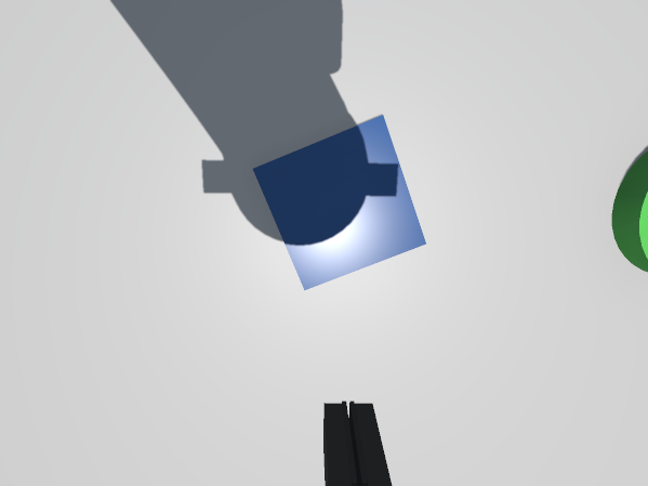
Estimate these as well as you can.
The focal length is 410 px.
Query: In the photo, does pixel (236,341) appear to the left of the hand?
[A] No
[B] Yes
Result: [B] Yes
Query: Along the gripper's axis, how far is the tile ahead of the jaws?
[A] 388 millimetres
[B] 81 millimetres
[C] 178 millimetres
Result: [C] 178 millimetres
Query: How far does pixel (153,448) sit from the gripper fingertips?
[A] 157 millimetres
[B] 90 millimetres
[C] 271 millimetres
[D] 470 millimetres
Result: [C] 271 millimetres
Query: Which one, up or down in the camera frame, makes the tool point straight at the tile?
[A] up
[B] down
Result: [A] up
